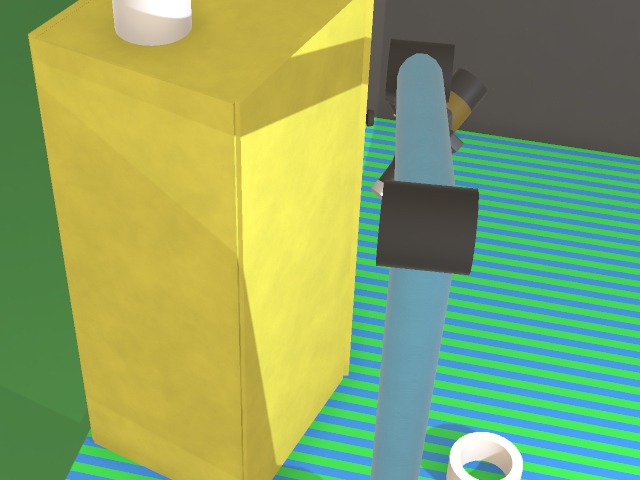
I want to know how far the point at (56, 273) is from the camera. Use feet.
=> 9.7 feet
When you look at this picture and think about how far things are from the camera, which would you say is nearer, the point at (410, 299) or the point at (163, 380)?
=> the point at (410, 299)
In three-dimensional space, how far apart are the point at (410, 299) and the point at (155, 407) (feet)?
=> 2.1 feet
What margin of depth does the point at (155, 407) have over the point at (97, 149) (feet)?
=> 0.8 feet
Quick one: depth of the point at (195, 468) (feet)?
=> 5.2 feet
Guess how far the point at (77, 432) is from the lens. Use feet.
=> 8.4 feet
In three-dimensional space, how far apart are the point at (163, 380) and the point at (97, 149) (feet)?
=> 1.2 feet
